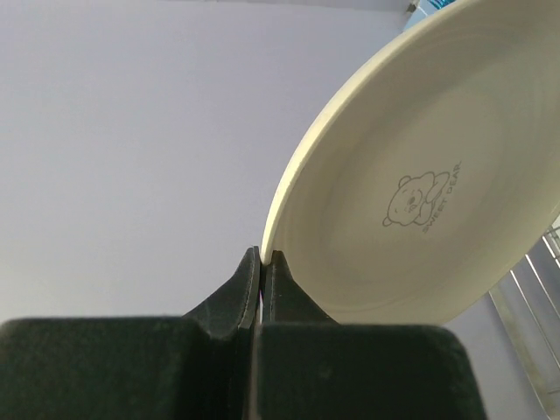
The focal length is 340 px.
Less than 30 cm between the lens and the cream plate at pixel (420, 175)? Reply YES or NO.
YES.
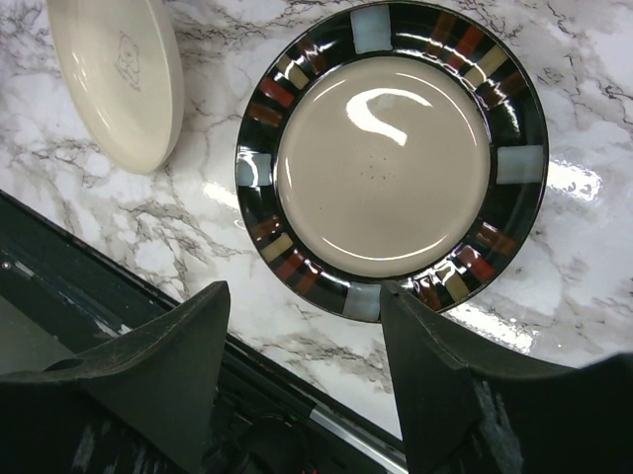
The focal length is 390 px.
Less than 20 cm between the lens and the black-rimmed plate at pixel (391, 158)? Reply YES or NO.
NO.
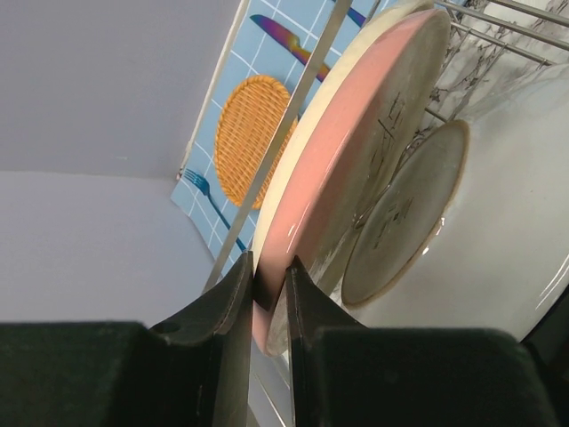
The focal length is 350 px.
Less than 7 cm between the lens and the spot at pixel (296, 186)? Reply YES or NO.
NO.
